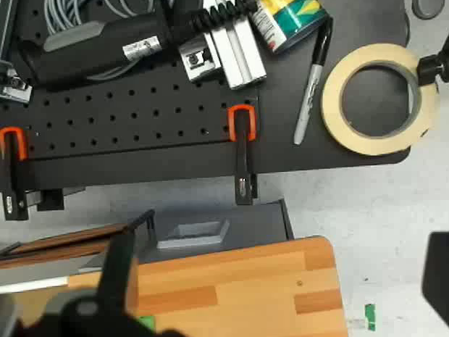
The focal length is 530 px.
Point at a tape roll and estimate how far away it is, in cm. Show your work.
Pixel: (338, 100)
Edges: (336, 141), (418, 63)
Span in pixels = √((418 − 336)² + (141 − 63)²) = 113 px
Physical span ≈ 10.8 cm
Depth = focal length × physical span / span in pixels = 530 × 10.8 / 113 = 50.7 cm
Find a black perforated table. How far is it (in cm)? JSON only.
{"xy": [139, 115], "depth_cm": 58.5}
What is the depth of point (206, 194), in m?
1.344
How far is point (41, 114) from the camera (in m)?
0.610
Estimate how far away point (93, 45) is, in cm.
54.7
